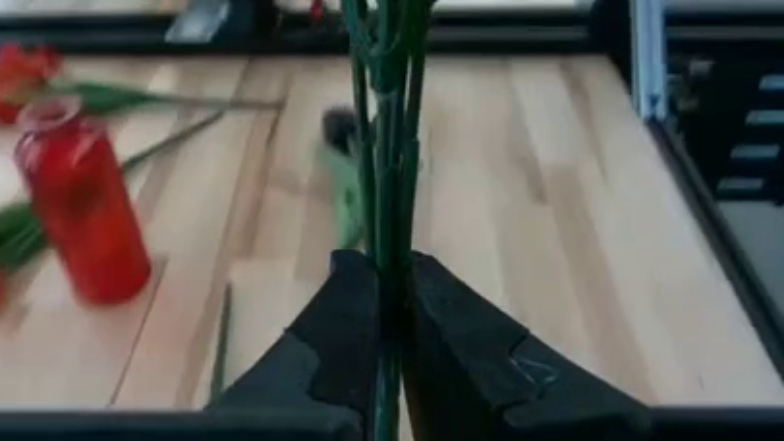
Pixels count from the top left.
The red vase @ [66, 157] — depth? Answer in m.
0.341 m.
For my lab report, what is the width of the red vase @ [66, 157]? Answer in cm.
5.0 cm.
